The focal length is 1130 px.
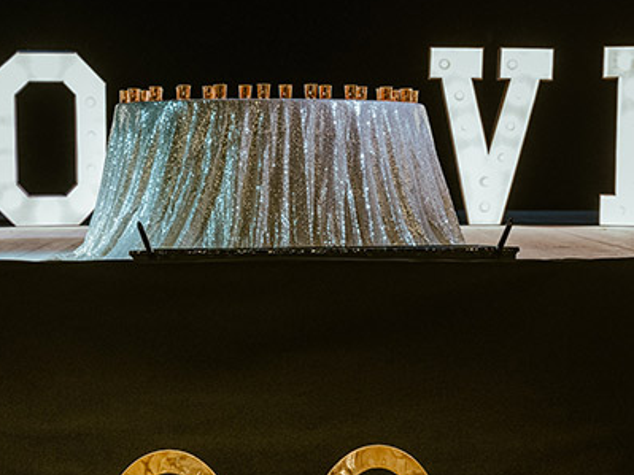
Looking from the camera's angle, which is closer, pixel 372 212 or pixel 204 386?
pixel 204 386

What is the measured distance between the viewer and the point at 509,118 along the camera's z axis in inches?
208

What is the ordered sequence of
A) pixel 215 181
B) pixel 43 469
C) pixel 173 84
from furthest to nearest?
pixel 173 84 → pixel 215 181 → pixel 43 469

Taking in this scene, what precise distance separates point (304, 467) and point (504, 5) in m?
4.45

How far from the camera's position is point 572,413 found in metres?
2.82

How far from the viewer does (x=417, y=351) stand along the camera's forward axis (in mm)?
2808

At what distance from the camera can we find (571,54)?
21.9 feet

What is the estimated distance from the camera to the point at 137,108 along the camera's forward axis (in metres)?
4.14

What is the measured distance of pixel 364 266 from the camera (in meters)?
2.79

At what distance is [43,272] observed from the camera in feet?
8.98

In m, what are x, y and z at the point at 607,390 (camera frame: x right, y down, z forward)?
(0.73, 0.38, 2.84)

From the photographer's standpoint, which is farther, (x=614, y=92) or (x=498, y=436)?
(x=614, y=92)

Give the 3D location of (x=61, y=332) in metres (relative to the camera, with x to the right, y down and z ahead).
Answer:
(-0.63, 0.24, 2.77)

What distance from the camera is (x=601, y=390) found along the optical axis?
9.33ft

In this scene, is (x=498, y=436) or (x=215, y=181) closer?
(x=498, y=436)

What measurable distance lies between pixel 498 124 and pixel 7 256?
2472 millimetres

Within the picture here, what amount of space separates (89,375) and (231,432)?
0.38 m

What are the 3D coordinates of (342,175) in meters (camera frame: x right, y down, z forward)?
(0.09, -0.22, 4.01)

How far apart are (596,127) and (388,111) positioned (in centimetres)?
293

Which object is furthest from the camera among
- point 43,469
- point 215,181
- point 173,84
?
point 173,84

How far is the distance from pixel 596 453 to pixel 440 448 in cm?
39

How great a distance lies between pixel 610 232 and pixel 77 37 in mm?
3220

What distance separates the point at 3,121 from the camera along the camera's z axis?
5.06 metres
